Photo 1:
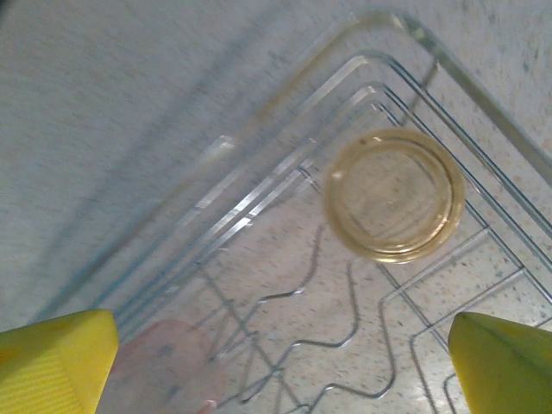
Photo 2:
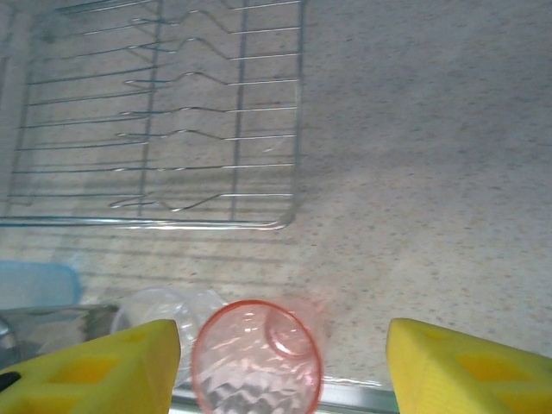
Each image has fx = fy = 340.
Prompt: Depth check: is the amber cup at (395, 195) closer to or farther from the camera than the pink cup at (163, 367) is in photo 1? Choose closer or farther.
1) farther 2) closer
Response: 2) closer

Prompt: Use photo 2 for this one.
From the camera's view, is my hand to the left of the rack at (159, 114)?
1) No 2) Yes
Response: 1) No

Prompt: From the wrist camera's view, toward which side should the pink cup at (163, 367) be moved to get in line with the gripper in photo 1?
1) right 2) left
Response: 1) right

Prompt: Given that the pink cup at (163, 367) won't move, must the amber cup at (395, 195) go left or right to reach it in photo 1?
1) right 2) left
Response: 2) left

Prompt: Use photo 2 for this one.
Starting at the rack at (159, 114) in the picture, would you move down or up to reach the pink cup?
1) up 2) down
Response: 2) down

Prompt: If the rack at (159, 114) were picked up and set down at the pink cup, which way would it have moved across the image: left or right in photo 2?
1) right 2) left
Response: 1) right

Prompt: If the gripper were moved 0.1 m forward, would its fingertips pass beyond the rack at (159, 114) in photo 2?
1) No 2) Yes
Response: 1) No

